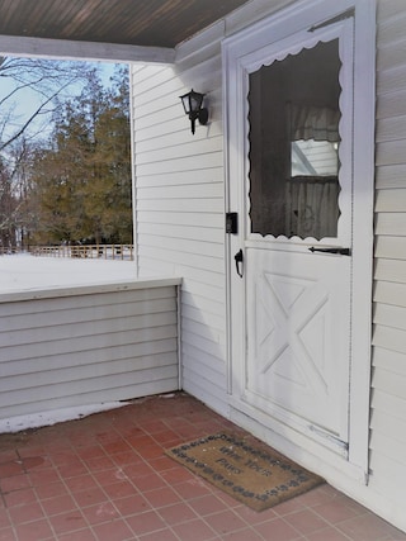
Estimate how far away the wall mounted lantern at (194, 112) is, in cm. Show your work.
Edges: (190, 90), (203, 126)
Actual span ≈ 25.1 cm
Apparent span = √((203 − 190)² + (126 − 90)²) = 38 px
Focal length ≈ 530 px
Distance = focal length × actual span / apparent span = 530 × 25.1 / 38 = 350.1 cm
